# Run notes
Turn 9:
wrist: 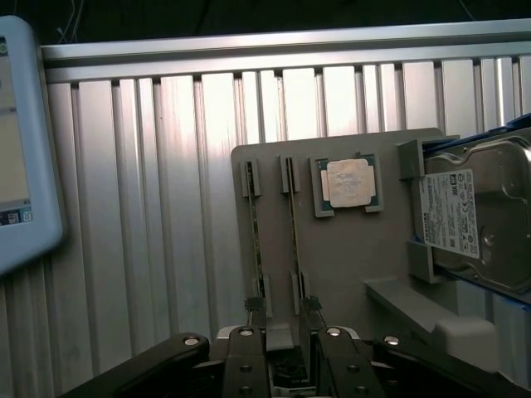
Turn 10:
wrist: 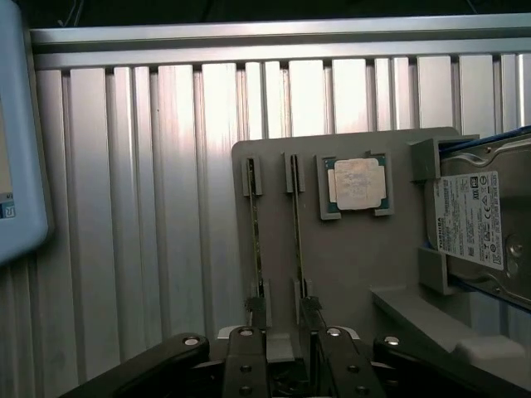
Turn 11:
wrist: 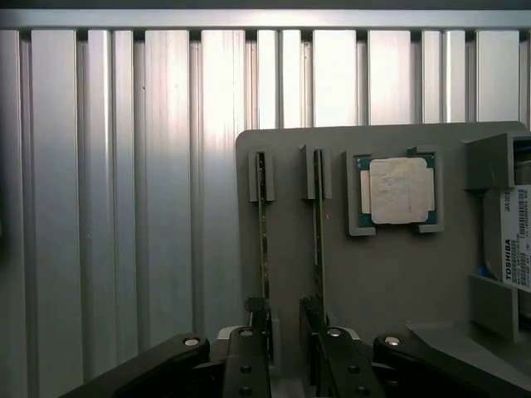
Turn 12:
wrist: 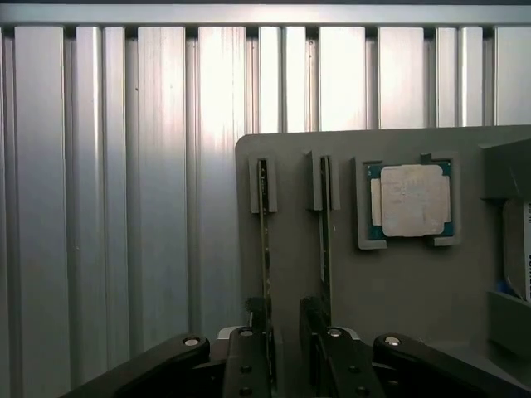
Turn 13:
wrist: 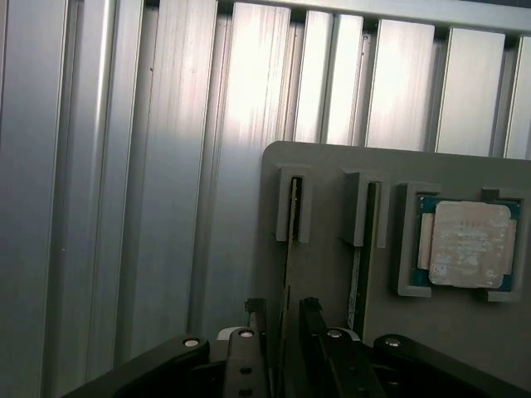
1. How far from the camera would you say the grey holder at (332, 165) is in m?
0.174 meters
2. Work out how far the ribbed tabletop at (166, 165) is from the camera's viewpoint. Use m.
0.178 meters
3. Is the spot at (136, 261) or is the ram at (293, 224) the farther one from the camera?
the spot at (136, 261)
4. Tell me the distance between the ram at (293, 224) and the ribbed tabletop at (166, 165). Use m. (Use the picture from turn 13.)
0.078 meters
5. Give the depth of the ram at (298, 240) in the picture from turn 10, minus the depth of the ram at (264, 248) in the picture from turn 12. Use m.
0.085 meters
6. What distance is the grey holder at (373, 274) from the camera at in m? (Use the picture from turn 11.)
0.227 meters
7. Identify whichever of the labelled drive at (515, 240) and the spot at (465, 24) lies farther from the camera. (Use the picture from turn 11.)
the spot at (465, 24)
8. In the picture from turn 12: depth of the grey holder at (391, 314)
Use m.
0.211 meters
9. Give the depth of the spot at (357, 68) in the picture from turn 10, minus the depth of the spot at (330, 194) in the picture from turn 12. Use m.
0.113 meters
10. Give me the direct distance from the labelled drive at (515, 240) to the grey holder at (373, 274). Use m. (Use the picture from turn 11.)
0.086 meters
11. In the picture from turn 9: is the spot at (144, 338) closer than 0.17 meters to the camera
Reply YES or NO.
NO
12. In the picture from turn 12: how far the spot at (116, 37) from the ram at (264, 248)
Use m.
0.169 meters
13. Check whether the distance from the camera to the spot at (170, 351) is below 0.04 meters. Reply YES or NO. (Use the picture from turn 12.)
NO
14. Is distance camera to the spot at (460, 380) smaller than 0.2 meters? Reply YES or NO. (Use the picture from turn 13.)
YES
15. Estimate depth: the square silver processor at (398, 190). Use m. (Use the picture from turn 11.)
0.215 meters
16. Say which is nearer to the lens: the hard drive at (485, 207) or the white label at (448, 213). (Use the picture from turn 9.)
the hard drive
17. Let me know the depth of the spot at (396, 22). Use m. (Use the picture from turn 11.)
0.235 meters
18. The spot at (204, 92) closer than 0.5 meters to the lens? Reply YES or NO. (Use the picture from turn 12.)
YES
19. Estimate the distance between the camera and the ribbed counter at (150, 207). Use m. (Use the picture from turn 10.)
0.296 meters
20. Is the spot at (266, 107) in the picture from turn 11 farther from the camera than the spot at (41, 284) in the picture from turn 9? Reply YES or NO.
NO
